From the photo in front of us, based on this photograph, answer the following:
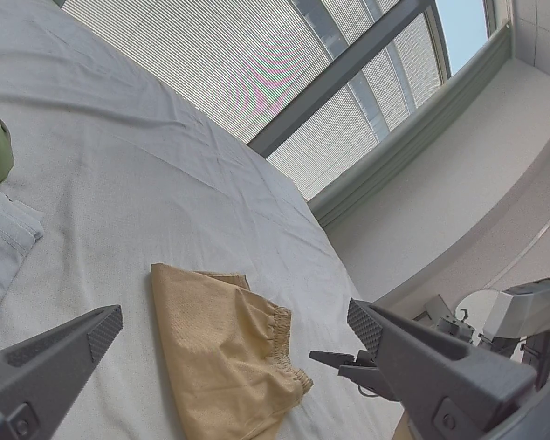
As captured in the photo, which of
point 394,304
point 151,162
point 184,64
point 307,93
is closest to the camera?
point 151,162

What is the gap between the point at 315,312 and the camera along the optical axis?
2.158 ft

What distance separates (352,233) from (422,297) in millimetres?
980

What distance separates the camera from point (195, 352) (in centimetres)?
25.8

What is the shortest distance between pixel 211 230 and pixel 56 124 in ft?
1.220

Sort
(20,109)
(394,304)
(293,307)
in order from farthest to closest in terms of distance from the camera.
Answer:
1. (394,304)
2. (293,307)
3. (20,109)

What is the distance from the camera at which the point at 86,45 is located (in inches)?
20.21

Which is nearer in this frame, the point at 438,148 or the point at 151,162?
the point at 151,162

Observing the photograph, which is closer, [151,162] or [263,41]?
[151,162]

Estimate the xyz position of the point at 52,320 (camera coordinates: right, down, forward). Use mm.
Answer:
(-214, 111, 173)

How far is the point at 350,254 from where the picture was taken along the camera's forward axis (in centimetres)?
212.9

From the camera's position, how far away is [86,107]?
0.367m

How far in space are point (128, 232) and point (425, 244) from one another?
212.7 centimetres

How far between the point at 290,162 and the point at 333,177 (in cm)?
45.9

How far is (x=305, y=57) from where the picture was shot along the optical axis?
4.095 feet

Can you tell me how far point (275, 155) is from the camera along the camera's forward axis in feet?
5.248

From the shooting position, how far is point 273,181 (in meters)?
1.282

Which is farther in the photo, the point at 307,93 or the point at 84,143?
the point at 307,93

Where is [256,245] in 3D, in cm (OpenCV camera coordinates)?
(-4.7, 6.7, 64.3)

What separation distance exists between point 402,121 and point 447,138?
539 millimetres

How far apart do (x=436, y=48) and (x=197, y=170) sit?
2094 millimetres

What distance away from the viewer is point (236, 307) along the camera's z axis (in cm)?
36.5

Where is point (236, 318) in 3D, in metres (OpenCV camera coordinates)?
(-0.055, 0.152, 0.362)
